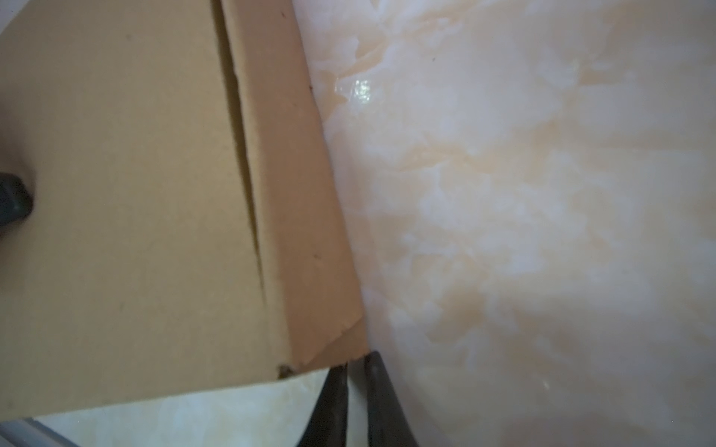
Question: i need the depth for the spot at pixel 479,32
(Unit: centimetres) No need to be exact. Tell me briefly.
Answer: 9 centimetres from the camera.

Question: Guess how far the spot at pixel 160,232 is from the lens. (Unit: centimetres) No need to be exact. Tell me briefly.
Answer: That's 7 centimetres.

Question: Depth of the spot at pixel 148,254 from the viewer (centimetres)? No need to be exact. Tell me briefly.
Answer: It's about 7 centimetres away.

